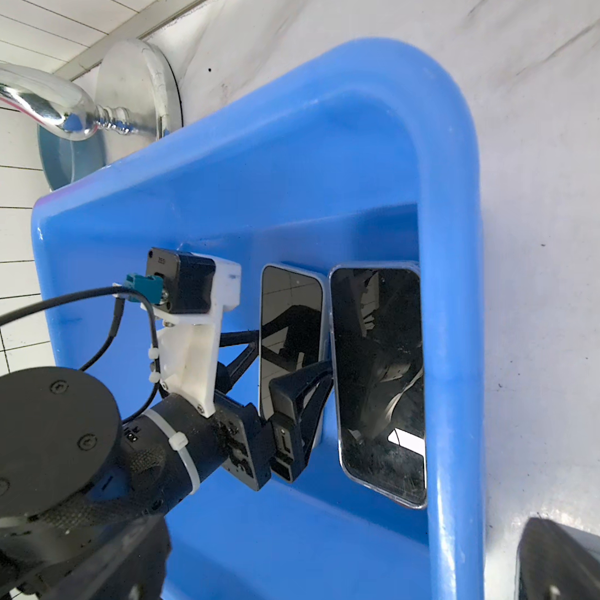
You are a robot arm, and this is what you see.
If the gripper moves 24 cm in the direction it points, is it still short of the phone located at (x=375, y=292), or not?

No.

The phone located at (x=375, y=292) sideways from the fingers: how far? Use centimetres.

For the phone located at (x=375, y=292): 1.6 cm right.

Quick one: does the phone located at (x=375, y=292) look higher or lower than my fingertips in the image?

The phone located at (x=375, y=292) is higher in the image.

